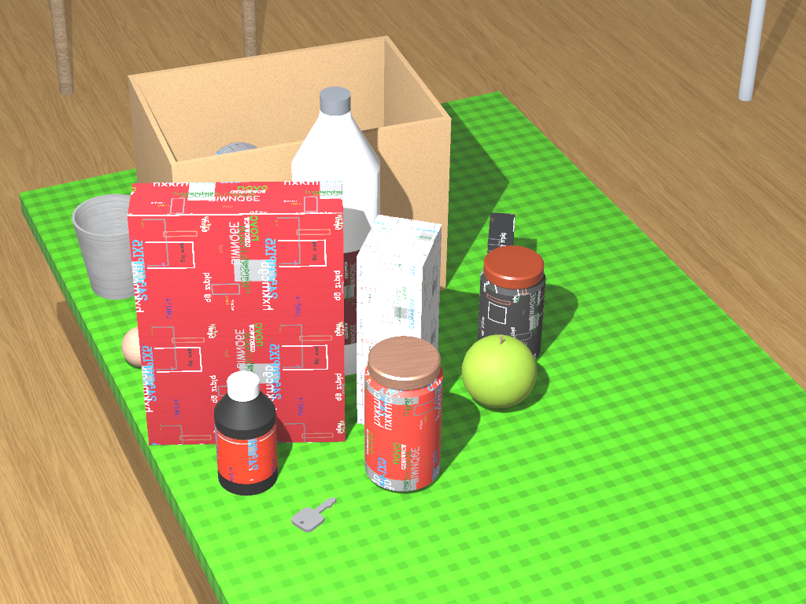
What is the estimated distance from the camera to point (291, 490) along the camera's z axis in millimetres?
1674

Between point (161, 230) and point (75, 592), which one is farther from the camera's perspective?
point (75, 592)

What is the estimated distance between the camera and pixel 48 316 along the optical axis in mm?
2917

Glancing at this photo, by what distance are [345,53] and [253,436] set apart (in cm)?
53.2

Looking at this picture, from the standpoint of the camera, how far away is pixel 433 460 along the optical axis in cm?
166.2

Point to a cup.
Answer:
(105, 244)

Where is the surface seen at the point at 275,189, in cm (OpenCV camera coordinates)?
(-11.8, -10.4, 160.6)

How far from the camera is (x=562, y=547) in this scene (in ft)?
5.296

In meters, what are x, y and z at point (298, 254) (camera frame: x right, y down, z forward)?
(-0.096, -0.044, 1.599)

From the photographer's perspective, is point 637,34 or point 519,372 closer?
point 519,372

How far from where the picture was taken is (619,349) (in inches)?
73.37

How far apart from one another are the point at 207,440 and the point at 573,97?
199.1 centimetres

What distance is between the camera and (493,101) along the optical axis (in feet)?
7.553

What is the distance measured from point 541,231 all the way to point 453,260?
12.3 centimetres

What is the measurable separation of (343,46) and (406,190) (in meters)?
0.209

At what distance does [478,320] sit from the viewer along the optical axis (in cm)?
182.7

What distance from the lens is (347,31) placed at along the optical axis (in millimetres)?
3782

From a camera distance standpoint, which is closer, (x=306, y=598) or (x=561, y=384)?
(x=306, y=598)
